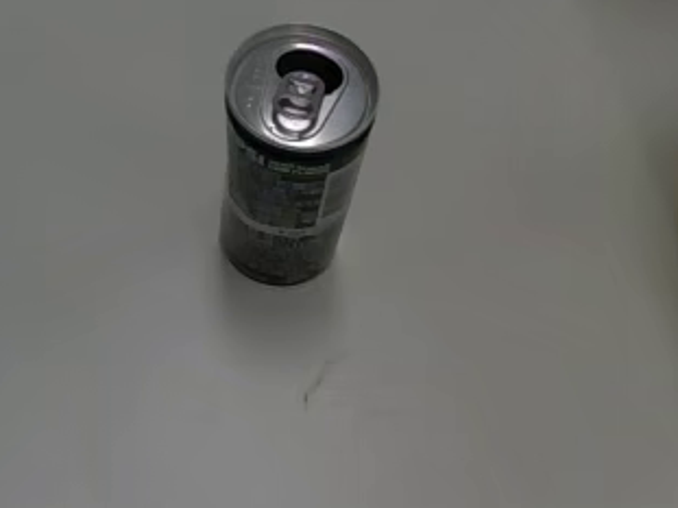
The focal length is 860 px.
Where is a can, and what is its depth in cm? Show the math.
Position in the image: (297, 160)
Endpoints: (227, 153), (362, 158)
Size in pixels = √((362 - 227)² + (158 - 153)²) = 135 px
Actual size ≈ 4.6 cm
Distance = focal length · actual size / size in pixels = 860 · 4.6 / 135 = 29.3 cm
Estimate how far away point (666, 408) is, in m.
0.369
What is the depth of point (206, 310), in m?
0.359
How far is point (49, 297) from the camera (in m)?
0.353
